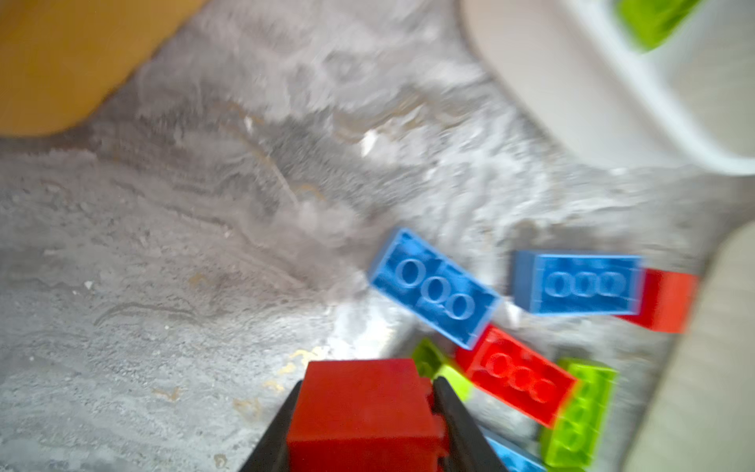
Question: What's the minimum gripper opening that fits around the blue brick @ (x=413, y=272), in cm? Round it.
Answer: Best guess: 3 cm.

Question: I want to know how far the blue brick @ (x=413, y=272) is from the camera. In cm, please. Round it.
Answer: Looks like 14 cm.

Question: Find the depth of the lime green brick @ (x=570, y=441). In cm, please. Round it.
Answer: Estimated at 17 cm.

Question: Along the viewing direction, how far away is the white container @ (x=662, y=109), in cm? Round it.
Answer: Approximately 9 cm.

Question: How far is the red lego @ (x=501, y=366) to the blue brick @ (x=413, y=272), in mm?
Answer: Somewhere around 74 mm.

